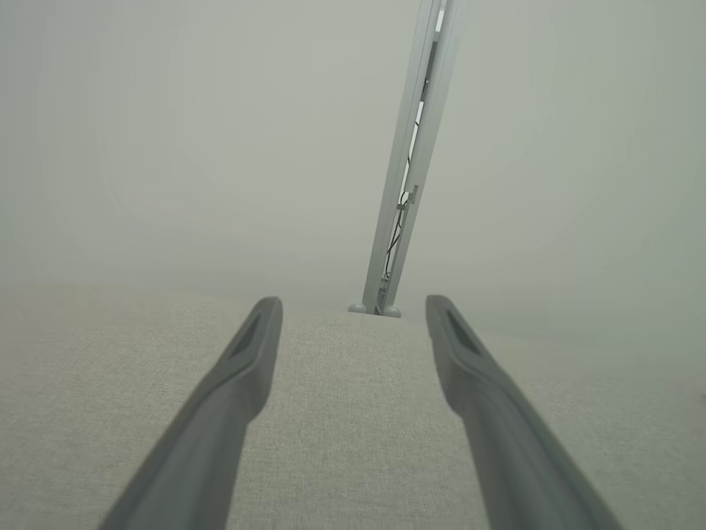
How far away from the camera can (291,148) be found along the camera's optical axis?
654mm

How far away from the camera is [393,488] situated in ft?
0.759

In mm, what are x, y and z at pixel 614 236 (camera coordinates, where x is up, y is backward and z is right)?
(59, -718, 533)

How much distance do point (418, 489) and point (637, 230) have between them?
753 millimetres

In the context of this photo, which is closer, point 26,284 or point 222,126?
point 26,284

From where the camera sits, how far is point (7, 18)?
1.870ft

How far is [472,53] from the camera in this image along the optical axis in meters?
0.608

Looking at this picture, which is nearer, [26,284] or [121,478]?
[121,478]

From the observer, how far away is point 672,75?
2.002 ft

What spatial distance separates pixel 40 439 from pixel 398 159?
0.609 meters

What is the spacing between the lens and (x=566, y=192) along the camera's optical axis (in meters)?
0.688

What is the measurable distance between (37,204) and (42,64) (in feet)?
0.825

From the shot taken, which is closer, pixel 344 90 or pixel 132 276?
pixel 344 90

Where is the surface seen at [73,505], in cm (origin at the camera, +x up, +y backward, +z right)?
(-13.5, -19.2, -15.6)

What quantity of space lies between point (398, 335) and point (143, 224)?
1.831 feet

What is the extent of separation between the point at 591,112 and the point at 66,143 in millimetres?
942

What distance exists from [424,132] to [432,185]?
0.094 metres

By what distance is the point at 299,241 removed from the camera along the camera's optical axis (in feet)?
2.350

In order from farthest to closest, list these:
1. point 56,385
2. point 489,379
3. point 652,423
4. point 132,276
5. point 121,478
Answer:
1. point 132,276
2. point 652,423
3. point 56,385
4. point 121,478
5. point 489,379

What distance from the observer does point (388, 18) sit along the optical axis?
1.921ft

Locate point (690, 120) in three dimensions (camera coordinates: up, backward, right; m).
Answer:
(0.267, -0.635, 0.622)

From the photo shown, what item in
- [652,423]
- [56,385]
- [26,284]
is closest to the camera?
[56,385]

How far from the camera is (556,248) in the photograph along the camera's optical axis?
72.8 centimetres
